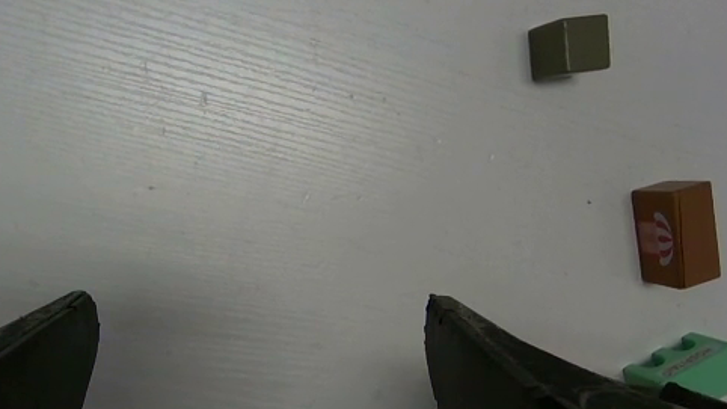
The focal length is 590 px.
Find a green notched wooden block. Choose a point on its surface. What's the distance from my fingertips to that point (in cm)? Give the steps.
Where the fingertips would meet: pixel (258, 308), depth ≈ 14.9 cm
Green notched wooden block: pixel (570, 46), depth ≈ 31.3 cm
Ahead = object depth − fingertip depth = 31.3 − 14.9 = 16.4 cm
Right of the fingertips ≈ 16.1 cm
Down from the fingertips ≈ -12.1 cm
Distance = √(ahead² + right² + down²) = √(16.4² + 16.1² + (-12.1)²) = 26.0 cm
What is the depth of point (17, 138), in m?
0.284
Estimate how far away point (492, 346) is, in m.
0.105
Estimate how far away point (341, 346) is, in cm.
33.3
